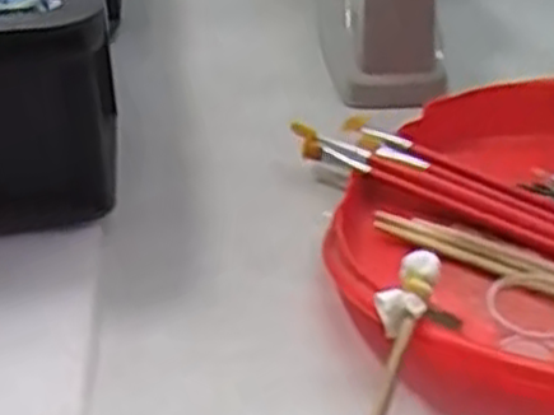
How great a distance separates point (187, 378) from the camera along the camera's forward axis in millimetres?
401

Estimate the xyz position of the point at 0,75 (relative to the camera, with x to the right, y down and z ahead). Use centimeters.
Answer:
(-13.5, -6.4, 44.4)

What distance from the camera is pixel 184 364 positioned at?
0.407 metres

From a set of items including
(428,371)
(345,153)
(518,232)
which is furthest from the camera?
(345,153)

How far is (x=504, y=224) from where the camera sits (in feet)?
1.589

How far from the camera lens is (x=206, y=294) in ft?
1.465

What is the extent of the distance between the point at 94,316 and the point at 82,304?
10 mm

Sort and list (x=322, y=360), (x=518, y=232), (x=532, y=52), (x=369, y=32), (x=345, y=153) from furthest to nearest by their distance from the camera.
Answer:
(x=532, y=52) → (x=369, y=32) → (x=345, y=153) → (x=518, y=232) → (x=322, y=360)

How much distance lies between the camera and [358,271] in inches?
18.16

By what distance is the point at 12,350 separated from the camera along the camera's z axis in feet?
1.335

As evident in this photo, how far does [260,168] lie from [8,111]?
0.163 metres

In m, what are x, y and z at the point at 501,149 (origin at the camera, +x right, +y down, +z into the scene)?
(0.130, -0.034, 0.562)

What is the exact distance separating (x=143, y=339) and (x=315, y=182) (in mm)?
168

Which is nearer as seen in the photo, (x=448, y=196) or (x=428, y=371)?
(x=428, y=371)

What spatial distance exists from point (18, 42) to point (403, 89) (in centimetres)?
27.8

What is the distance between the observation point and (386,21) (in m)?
0.596

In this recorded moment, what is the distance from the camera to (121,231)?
48.5 centimetres

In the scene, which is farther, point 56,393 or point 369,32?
point 369,32

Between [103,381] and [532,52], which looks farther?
[532,52]

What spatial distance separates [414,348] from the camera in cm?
37.8

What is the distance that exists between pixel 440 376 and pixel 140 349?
0.421 feet

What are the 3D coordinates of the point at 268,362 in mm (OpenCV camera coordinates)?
(-4, 69, 416)

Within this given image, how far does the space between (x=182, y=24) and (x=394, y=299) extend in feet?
1.735
